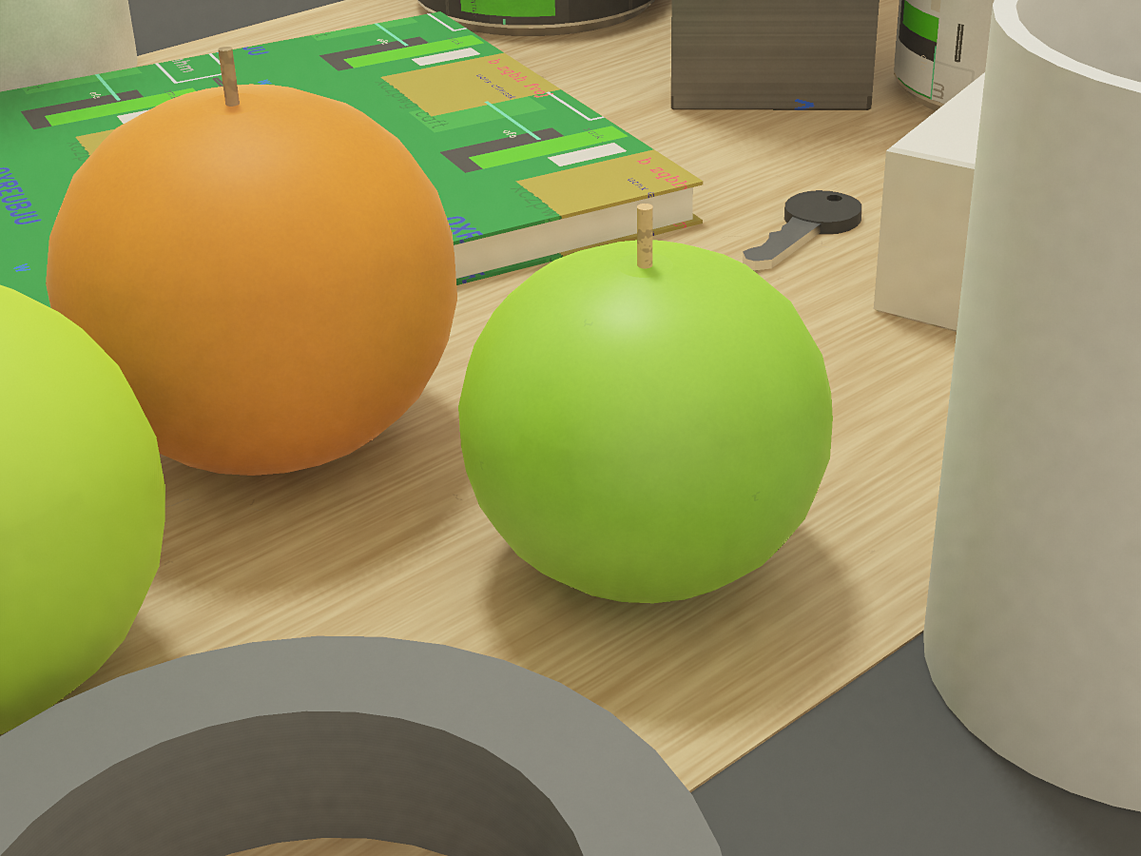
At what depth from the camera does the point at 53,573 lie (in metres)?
0.232

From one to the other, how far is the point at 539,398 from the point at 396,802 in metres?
0.064

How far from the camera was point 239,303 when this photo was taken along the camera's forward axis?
0.281 m

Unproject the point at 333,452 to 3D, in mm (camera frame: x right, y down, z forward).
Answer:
(-44, 4, 308)

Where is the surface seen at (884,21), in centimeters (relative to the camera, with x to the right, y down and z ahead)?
(10.3, -13.4, 54.9)

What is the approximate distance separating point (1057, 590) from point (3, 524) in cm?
14.5

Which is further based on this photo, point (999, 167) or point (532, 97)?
point (532, 97)

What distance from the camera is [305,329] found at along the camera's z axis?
285 mm

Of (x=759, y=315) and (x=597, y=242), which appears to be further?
(x=597, y=242)

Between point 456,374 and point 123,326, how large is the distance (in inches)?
3.46

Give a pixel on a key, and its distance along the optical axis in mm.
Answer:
(805, 225), 409 mm

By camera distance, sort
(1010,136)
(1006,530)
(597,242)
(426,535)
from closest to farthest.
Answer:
(1010,136)
(1006,530)
(426,535)
(597,242)

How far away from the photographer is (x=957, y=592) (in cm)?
25.2

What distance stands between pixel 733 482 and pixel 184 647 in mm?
97

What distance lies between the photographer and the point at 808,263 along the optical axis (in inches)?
15.64

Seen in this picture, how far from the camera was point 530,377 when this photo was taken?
0.849 ft

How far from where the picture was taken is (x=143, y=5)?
585 mm

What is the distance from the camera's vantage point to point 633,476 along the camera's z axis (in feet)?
0.830
